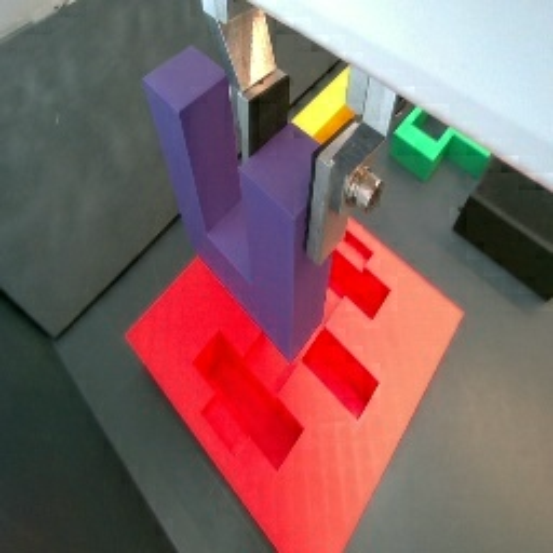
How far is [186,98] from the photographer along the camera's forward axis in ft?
0.524

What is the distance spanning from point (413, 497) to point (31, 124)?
468 millimetres

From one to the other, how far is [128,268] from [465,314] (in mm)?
398

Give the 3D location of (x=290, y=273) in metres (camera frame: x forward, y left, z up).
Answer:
(0.150, -0.009, 0.002)

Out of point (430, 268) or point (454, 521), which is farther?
point (430, 268)

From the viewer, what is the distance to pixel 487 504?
302 mm

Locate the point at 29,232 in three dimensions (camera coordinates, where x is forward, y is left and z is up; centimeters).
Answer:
(35.3, 25.4, 3.7)

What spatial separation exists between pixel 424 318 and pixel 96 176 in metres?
0.370

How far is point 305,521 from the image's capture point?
253 mm

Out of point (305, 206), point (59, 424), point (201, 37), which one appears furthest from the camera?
point (201, 37)

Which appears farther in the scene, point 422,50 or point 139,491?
point 139,491

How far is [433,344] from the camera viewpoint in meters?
0.309

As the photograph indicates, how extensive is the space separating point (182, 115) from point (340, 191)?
8.5 cm

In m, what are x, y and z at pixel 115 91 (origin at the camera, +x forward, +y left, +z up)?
(0.389, 0.179, 0.163)

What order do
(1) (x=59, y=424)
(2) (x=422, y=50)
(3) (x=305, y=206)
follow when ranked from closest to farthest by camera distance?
(2) (x=422, y=50)
(3) (x=305, y=206)
(1) (x=59, y=424)

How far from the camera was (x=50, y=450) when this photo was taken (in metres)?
0.261

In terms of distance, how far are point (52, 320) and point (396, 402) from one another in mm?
359

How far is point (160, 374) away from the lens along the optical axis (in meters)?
0.302

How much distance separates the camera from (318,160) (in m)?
0.114

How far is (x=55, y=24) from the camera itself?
0.354m

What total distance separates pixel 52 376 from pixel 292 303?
0.287 meters

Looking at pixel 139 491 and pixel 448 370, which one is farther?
pixel 448 370

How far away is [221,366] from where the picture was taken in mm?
349
